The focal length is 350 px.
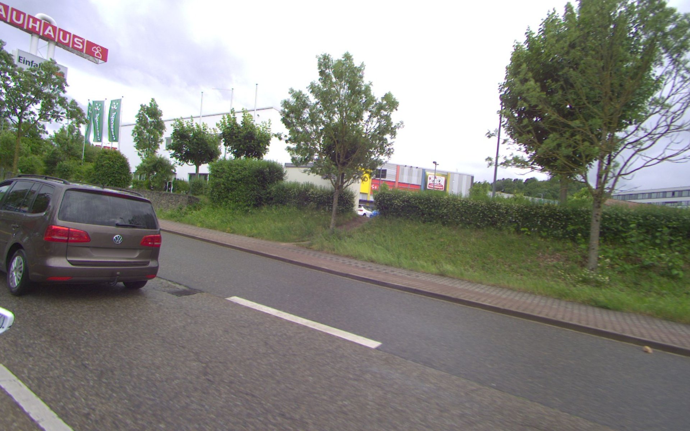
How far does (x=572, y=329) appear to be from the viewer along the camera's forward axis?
6.85m

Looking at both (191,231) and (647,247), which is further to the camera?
(191,231)

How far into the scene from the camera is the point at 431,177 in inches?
2863

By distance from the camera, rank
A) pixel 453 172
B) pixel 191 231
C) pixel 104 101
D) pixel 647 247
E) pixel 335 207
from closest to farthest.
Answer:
1. pixel 647 247
2. pixel 335 207
3. pixel 191 231
4. pixel 104 101
5. pixel 453 172

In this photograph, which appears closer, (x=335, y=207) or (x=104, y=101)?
(x=335, y=207)

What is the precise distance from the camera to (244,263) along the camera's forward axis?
33.7 feet

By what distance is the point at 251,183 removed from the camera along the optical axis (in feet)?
65.0

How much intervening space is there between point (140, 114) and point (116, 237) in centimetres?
2976

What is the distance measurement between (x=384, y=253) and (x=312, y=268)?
3.78 metres

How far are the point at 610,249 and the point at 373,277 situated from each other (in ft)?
28.2

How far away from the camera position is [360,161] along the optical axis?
53.3 feet

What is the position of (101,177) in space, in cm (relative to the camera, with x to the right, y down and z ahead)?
(-2075, -385, 3003)

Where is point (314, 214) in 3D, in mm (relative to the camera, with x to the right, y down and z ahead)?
(-1683, -539, 18496)

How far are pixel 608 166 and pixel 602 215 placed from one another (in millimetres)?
3447

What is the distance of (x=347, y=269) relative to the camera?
34.8 feet

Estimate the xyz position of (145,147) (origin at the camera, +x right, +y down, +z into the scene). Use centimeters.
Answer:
(-1675, -625, 2958)

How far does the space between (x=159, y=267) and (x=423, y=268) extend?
29.3ft

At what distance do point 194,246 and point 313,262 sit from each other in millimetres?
4616

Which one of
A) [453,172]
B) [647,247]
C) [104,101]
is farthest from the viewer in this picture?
[453,172]

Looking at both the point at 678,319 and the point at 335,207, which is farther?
the point at 335,207

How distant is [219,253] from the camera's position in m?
11.7

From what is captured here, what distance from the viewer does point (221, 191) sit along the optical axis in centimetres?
2101

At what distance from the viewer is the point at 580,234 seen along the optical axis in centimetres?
1258
